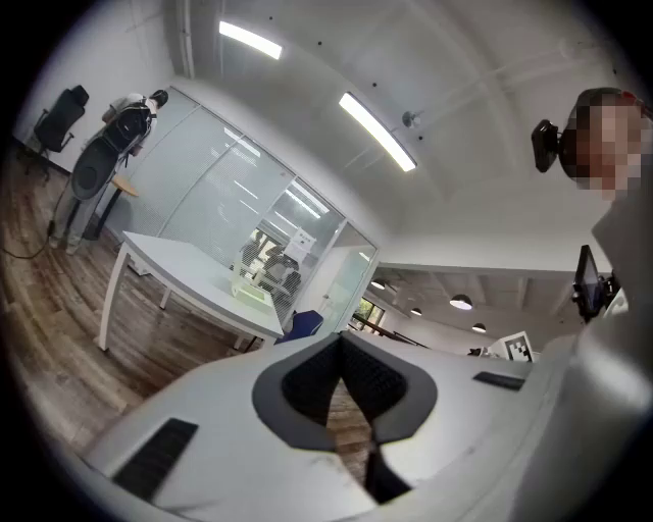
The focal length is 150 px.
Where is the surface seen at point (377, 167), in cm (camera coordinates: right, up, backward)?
(83.3, 175.8, -270.4)

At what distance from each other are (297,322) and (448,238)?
8.137ft

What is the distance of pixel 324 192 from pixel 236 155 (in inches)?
58.36

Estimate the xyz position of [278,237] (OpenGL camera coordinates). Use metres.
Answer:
(-0.809, 0.292, -2.120)

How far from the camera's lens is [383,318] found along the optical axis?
17.688ft

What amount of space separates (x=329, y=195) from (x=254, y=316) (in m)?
2.215

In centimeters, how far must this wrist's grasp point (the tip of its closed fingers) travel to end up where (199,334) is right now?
206.7

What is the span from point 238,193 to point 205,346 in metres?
1.923

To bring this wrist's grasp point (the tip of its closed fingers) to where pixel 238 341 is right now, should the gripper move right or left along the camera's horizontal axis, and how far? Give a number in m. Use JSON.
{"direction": "left", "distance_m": 1.071}

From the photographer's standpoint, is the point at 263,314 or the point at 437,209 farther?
the point at 437,209

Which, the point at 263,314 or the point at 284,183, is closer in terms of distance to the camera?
the point at 263,314

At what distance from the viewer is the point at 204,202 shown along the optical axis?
1.620 metres

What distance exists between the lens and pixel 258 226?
1986 millimetres

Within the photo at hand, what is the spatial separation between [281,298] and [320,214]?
56.74 inches

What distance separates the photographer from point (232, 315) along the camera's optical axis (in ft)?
2.134

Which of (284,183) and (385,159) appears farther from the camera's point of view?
(385,159)

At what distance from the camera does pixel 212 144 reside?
5.135 ft

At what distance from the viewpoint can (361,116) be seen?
1.333 metres

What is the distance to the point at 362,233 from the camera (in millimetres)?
2794

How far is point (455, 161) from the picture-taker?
1839 mm

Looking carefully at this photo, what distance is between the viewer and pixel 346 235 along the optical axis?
2.686 m

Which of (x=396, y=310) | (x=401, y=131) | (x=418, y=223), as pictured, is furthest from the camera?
(x=396, y=310)

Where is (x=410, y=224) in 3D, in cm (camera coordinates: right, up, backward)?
(154.8, 66.1, -290.2)

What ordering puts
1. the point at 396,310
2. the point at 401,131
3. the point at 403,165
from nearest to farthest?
the point at 403,165 < the point at 401,131 < the point at 396,310

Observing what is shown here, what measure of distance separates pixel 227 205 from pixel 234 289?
154.1 centimetres

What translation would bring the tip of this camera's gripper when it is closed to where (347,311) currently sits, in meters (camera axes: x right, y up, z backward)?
(0.226, -0.922, -2.547)

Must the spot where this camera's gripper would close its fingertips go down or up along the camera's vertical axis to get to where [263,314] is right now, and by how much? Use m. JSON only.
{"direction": "down", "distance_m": 0.305}
